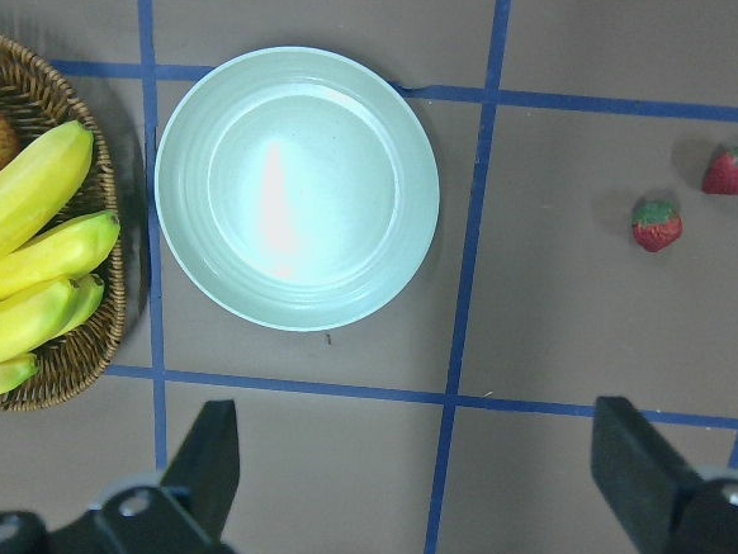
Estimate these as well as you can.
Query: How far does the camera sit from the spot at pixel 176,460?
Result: 0.115 m
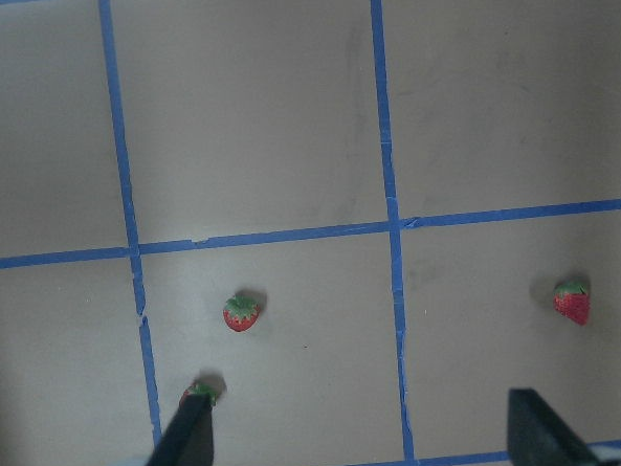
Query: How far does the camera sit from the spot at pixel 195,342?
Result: 0.468 m
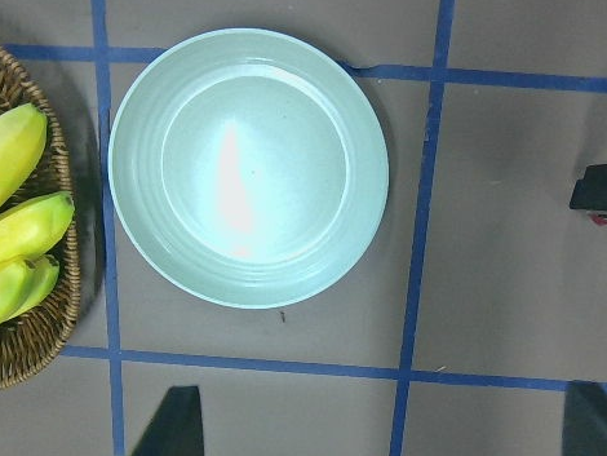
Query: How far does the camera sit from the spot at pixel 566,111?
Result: 0.421 m
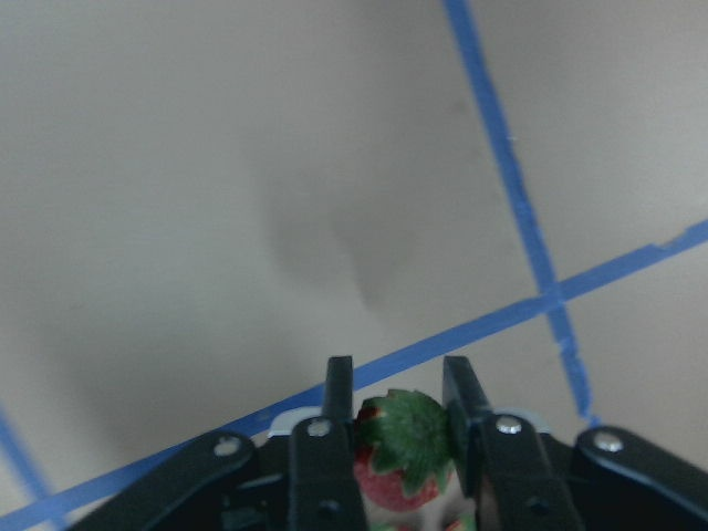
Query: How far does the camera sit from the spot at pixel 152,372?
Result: 0.210 m
